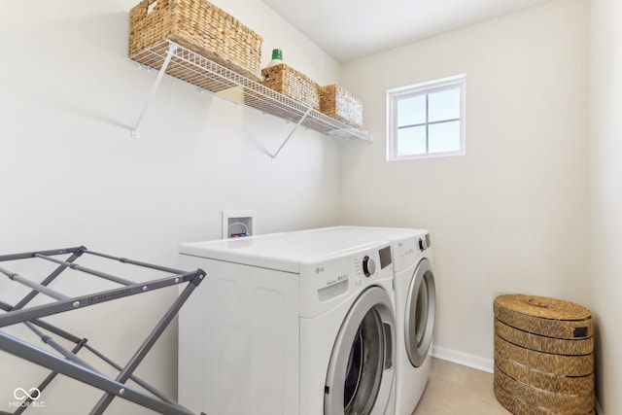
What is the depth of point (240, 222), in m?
1.781
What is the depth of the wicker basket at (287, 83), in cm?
170.5
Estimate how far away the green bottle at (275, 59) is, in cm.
174.0
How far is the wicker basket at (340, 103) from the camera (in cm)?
207.2
